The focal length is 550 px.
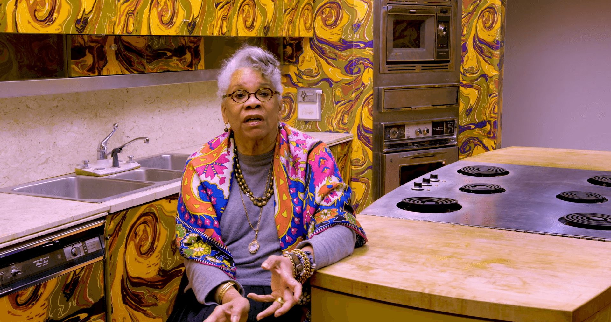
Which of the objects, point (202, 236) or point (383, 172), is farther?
point (383, 172)

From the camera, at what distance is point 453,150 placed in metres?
4.06

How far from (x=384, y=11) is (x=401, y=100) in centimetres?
61

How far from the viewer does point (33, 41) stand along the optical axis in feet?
7.55

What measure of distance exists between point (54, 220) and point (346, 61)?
2.41 metres

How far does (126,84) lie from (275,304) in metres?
1.81

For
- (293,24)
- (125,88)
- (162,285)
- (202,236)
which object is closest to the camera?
(202,236)

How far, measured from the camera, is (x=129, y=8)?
238 cm

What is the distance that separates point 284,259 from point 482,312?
18.0 inches

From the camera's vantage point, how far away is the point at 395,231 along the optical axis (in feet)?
5.31

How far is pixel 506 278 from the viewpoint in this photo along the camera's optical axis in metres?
1.24

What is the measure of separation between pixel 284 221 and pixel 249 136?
0.90 ft

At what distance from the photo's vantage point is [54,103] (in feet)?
8.22

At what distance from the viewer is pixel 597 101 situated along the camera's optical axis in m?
4.96

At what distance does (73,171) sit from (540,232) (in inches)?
82.3

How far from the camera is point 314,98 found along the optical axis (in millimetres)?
3932

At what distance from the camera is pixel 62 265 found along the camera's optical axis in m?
1.85

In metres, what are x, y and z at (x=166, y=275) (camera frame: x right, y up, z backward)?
(-0.59, -0.49, -2.34)

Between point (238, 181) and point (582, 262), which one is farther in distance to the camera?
point (238, 181)

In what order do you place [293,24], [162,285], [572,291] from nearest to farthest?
[572,291] < [162,285] < [293,24]

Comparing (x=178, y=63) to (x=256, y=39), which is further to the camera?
(x=256, y=39)

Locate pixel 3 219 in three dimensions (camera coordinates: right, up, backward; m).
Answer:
(-1.01, -0.20, -1.84)

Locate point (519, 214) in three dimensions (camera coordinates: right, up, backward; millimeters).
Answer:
(688, -171, -1768)
